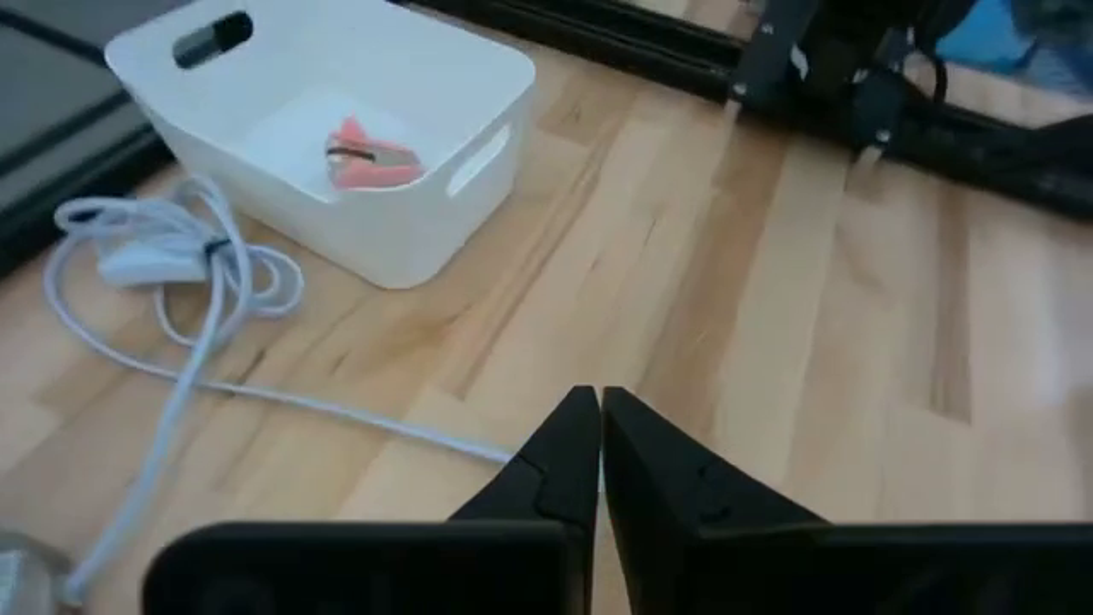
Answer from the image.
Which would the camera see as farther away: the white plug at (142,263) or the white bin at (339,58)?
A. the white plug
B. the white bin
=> B
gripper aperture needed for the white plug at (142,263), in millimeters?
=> 20 mm
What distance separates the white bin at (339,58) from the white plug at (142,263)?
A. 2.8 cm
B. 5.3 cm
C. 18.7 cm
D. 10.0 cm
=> C
